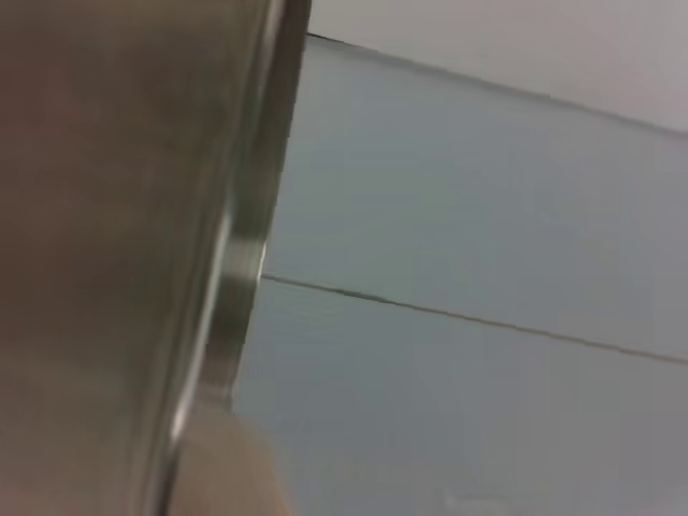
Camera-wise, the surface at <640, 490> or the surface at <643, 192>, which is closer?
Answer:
surface at <640, 490>
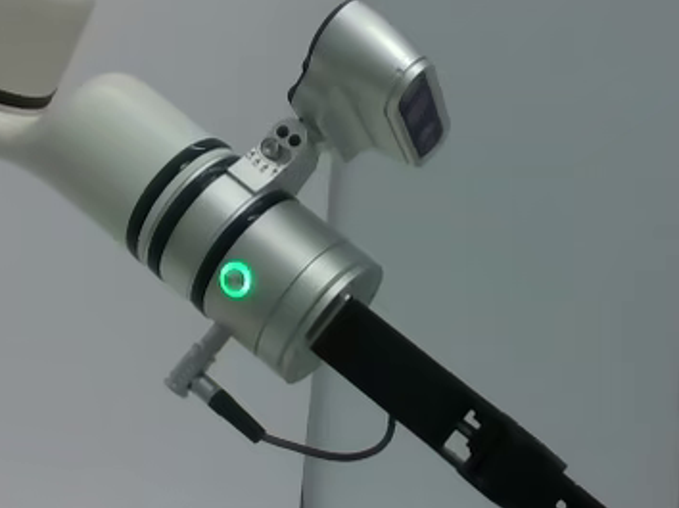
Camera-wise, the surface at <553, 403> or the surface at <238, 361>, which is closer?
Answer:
surface at <553, 403>
